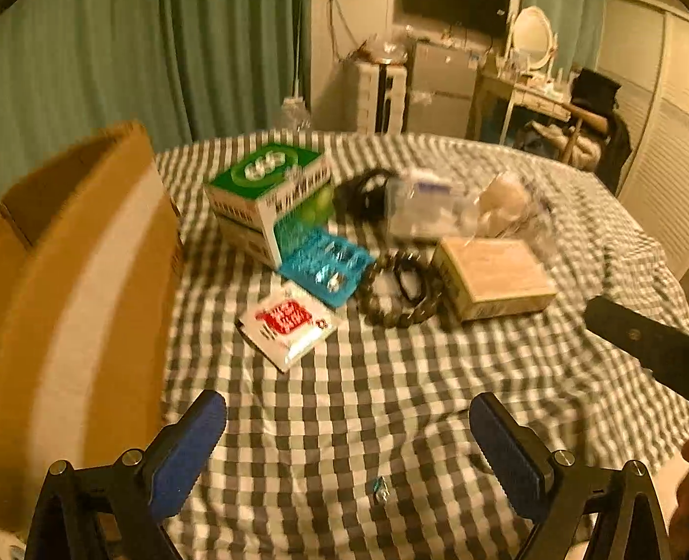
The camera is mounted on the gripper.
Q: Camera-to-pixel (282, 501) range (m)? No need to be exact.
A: Roughly 0.15 m
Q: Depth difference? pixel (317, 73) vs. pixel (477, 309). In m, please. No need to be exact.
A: Roughly 1.38 m
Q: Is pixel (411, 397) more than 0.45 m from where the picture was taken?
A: Nope
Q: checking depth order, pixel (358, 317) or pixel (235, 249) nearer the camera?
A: Pixel (358, 317)
